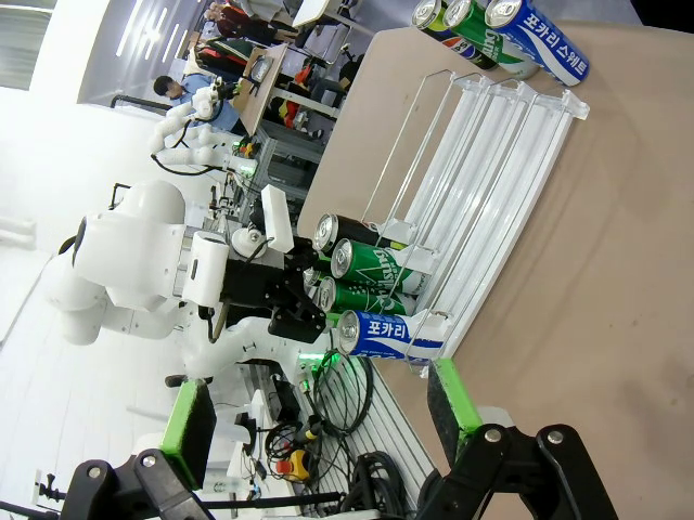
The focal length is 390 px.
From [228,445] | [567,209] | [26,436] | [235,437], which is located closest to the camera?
[567,209]

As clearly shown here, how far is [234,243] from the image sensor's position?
1.349ft

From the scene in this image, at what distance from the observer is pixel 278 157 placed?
2854mm

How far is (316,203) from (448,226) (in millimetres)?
530

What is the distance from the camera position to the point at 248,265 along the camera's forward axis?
417 mm

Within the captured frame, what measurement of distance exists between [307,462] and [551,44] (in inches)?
42.79

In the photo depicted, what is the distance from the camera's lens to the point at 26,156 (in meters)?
2.960

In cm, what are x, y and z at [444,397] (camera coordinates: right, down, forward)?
(3.0, 4.1, 11.7)

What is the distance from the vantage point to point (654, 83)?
0.931ft

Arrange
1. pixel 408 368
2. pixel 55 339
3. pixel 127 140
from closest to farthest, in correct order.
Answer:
1. pixel 408 368
2. pixel 55 339
3. pixel 127 140

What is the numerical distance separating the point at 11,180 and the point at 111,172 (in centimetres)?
121.8

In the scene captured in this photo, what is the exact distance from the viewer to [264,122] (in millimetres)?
2657

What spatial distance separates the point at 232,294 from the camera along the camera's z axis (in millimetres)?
429

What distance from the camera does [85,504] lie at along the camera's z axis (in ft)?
0.227

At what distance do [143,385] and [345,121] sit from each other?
304.6 cm

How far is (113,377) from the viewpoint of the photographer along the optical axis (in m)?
2.876

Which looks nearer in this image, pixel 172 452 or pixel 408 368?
pixel 172 452

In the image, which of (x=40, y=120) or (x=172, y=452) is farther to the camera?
(x=40, y=120)

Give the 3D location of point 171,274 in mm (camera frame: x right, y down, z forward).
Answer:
(-188, 7, 394)

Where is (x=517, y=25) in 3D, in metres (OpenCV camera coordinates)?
(0.168, -0.240, 0.313)

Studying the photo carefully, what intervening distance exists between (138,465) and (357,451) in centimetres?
87.4

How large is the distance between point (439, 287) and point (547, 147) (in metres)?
0.231

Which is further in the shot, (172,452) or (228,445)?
(228,445)
